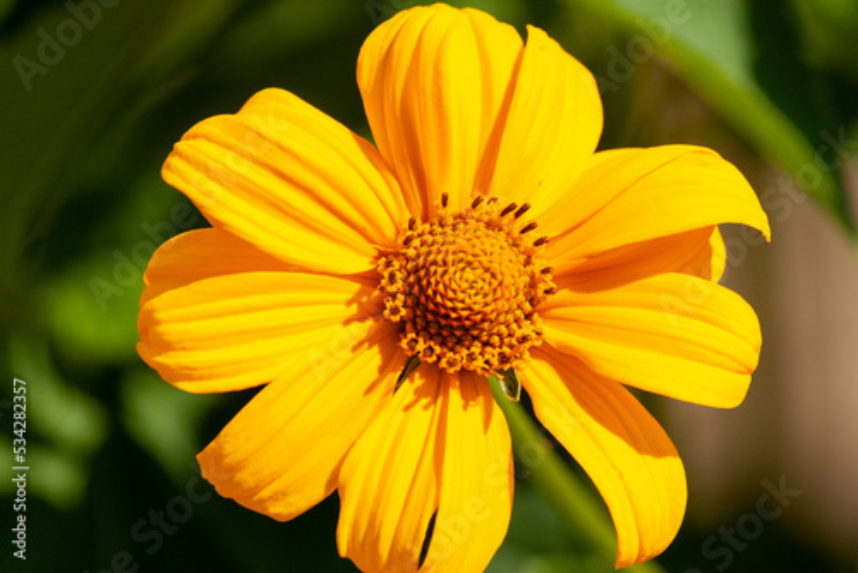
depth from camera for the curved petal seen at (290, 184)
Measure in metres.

0.135

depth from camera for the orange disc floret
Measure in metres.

0.141

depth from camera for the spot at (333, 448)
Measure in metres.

0.136

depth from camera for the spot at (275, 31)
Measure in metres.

0.170

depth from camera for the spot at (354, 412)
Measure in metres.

0.138

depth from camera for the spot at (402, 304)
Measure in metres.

0.141

